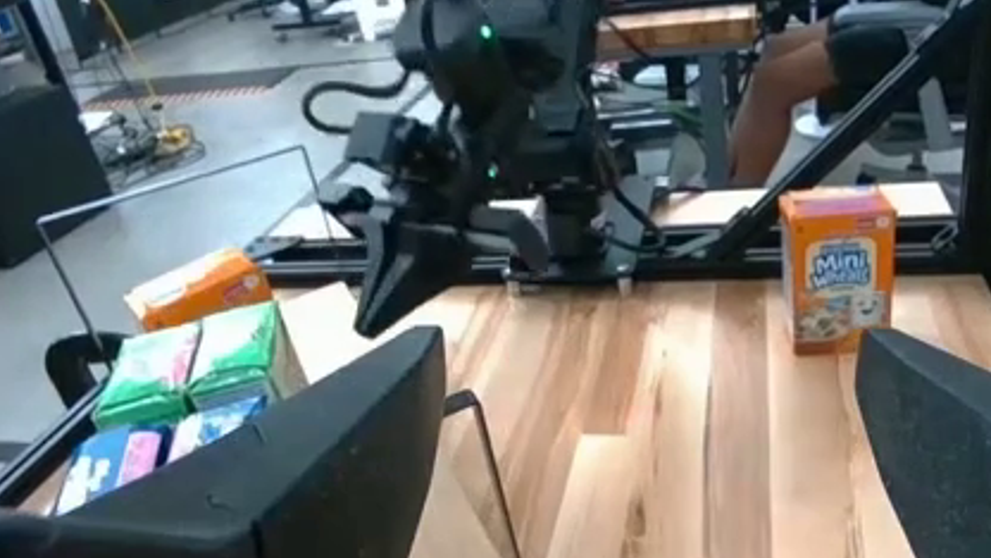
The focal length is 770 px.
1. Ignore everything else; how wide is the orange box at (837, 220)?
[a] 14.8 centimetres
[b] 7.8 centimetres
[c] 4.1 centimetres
[b]
